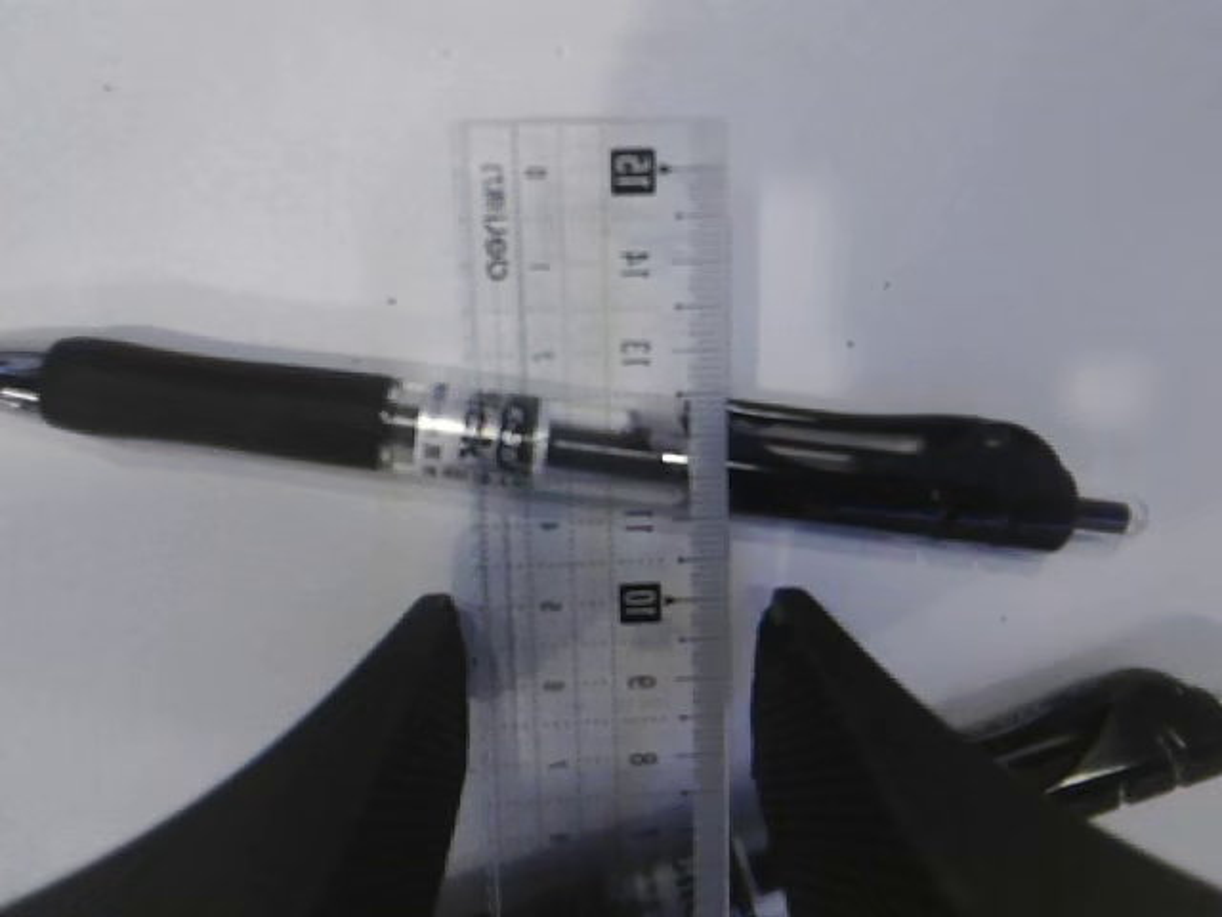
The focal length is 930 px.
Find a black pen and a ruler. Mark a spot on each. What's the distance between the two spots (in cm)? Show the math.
Black pen: pixel (961, 478), depth ≈ 11.5 cm
Ruler: pixel (592, 258), depth ≈ 10.8 cm
Gap in the image plane ≈ 5.2 cm
Depth gap = 11.5 - 10.8 = 0.7 cm
Total distance = √(gap in the image plane² + depth gap²) = √(5.2² + 0.7²) = 5.2 cm
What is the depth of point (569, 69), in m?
0.113
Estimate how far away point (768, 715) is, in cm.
11.0
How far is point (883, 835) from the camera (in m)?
0.072
